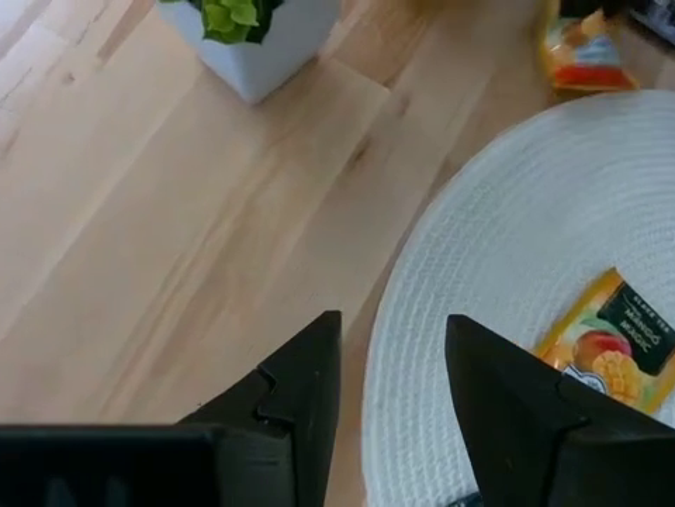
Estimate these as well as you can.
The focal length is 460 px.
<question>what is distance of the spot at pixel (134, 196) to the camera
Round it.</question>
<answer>About 9in.</answer>
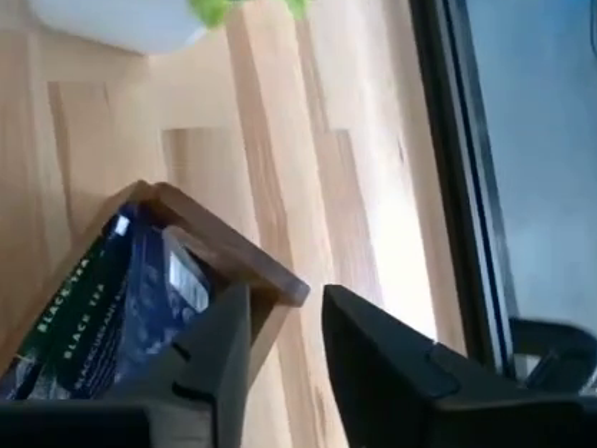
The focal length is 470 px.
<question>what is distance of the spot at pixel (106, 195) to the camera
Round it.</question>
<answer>About 8in.</answer>
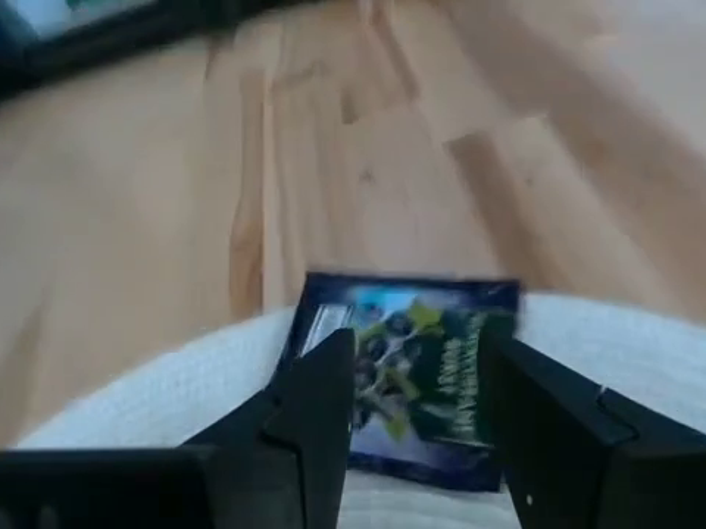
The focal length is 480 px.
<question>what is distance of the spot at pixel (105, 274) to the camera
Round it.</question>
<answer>About 9in.</answer>
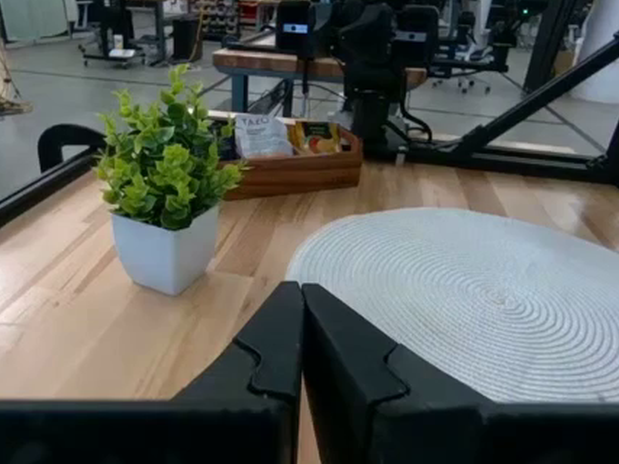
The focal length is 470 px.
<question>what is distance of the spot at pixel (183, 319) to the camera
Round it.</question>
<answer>About 14in.</answer>
